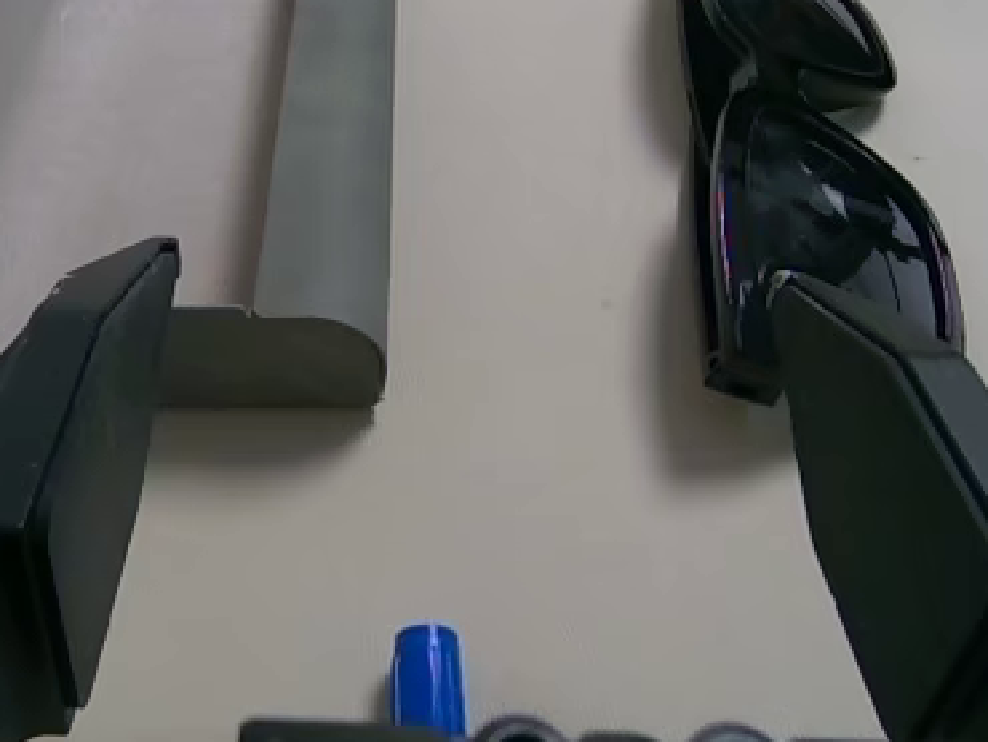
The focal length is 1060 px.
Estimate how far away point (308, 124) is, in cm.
20.9
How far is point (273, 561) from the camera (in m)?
0.175
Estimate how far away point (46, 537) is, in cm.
8.0
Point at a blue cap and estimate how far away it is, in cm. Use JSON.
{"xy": [428, 700], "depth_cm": 15.0}
